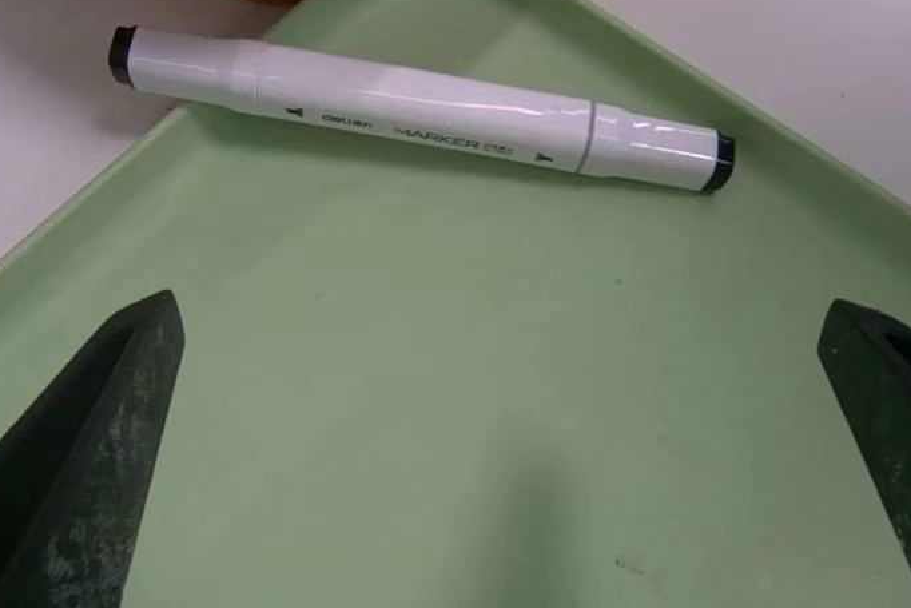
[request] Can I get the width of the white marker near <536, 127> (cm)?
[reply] 1.7 centimeters.
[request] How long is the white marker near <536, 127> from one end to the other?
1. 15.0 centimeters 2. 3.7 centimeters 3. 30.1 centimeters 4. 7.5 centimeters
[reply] 1.
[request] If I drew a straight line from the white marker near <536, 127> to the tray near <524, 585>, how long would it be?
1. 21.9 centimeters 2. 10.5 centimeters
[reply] 2.
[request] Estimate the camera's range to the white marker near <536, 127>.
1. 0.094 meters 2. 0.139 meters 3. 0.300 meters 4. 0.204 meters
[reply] 4.
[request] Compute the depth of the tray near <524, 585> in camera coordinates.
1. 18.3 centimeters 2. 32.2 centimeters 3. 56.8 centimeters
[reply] 1.
